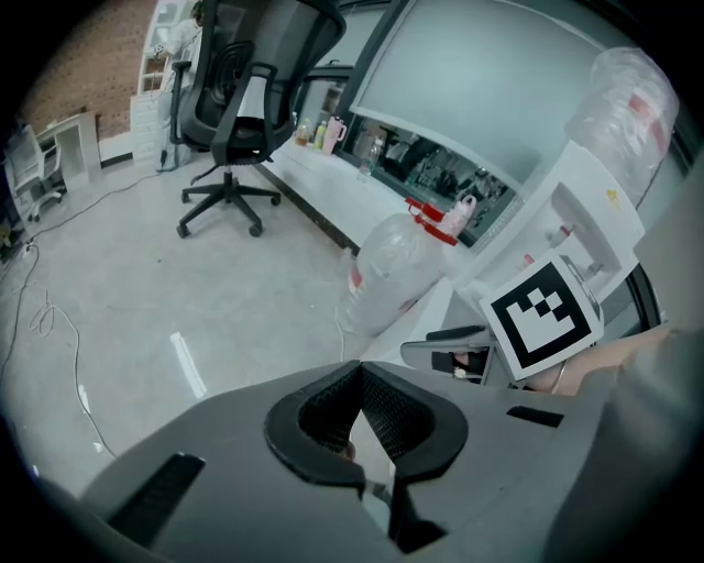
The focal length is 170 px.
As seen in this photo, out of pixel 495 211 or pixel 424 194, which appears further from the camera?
pixel 424 194

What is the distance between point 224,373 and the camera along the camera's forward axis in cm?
38.0

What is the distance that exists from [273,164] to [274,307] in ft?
4.175

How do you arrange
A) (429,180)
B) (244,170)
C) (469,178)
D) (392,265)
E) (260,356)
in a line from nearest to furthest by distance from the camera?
(392,265)
(260,356)
(469,178)
(429,180)
(244,170)

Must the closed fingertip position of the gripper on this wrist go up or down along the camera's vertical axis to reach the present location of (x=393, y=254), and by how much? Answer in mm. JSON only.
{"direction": "up", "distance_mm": 117}

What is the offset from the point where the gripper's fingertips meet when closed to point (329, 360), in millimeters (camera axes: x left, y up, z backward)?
(99, -226, -430)

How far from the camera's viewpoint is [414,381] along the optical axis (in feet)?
0.246

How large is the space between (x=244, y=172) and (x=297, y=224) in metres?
0.998

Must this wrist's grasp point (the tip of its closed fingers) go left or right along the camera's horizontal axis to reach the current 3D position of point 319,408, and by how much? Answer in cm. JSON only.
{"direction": "left", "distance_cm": 2.4}

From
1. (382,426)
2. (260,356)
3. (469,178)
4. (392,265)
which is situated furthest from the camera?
(469,178)

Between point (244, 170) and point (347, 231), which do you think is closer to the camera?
point (347, 231)

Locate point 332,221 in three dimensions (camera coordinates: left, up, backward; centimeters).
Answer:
(13.7, 34.6, -95.2)

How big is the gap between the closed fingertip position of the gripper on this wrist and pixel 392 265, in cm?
32.4

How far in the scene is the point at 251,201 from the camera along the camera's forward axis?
0.965 m

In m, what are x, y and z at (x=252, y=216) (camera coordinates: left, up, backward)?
(0.521, 0.322, -0.732)

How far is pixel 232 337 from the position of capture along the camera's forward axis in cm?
45.8

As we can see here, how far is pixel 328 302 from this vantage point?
697mm

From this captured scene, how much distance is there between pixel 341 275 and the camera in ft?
2.749

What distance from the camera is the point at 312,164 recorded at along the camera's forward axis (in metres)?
0.904

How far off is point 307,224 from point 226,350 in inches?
32.87

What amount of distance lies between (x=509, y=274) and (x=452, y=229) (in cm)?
36.9

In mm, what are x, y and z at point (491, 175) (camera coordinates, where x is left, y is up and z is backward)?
(-709, 549, -644)

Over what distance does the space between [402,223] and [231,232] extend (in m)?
0.833

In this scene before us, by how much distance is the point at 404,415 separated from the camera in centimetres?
6.1

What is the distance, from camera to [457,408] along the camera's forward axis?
0.046 meters

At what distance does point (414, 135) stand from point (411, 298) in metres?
1.027

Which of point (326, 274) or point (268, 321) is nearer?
point (268, 321)
